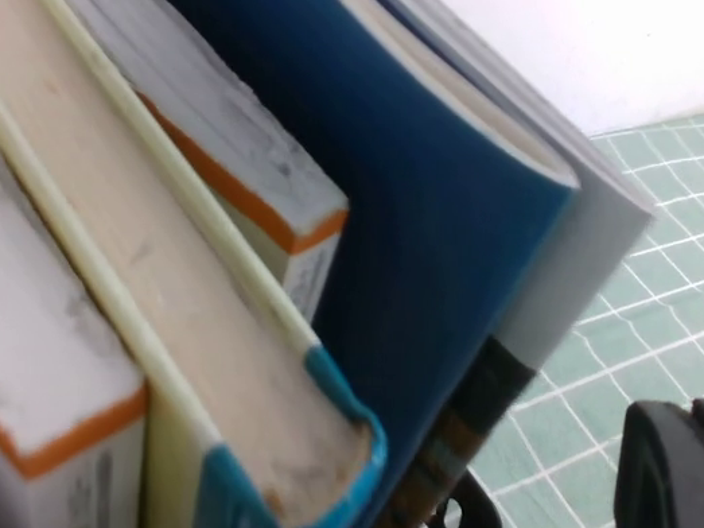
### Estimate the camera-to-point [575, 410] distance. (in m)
0.559 meters

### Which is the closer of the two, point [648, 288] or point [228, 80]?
Point [228, 80]

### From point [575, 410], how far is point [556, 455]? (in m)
0.047 meters

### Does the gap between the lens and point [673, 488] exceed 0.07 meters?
Yes

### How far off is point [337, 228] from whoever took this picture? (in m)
0.149 meters

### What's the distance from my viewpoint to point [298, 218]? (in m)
0.139 meters

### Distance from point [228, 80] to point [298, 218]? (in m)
0.037 meters

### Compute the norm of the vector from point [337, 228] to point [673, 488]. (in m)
0.077 meters

